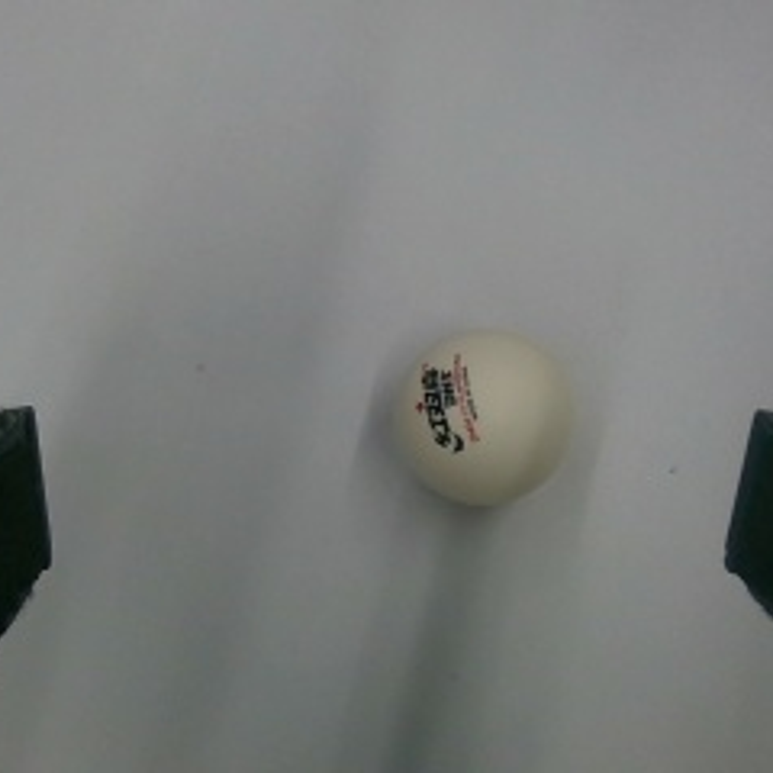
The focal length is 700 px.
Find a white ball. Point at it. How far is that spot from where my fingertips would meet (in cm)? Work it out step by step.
Where the fingertips would meet: at (385, 433), depth ≈ 11.4 cm
White ball: at (484, 407), depth ≈ 14.7 cm
Ahead = object depth - fingertip depth = 14.7 - 11.4 = 3.3 cm
Right of the fingertips ≈ 2.4 cm
Down from the fingertips ≈ -0.3 cm
Total distance = √(ahead² + right² + down²) = √(3.3² + 2.4² + (-0.3)²) = 4.1 cm
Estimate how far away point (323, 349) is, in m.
0.199
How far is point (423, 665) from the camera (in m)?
0.177
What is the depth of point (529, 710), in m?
0.170
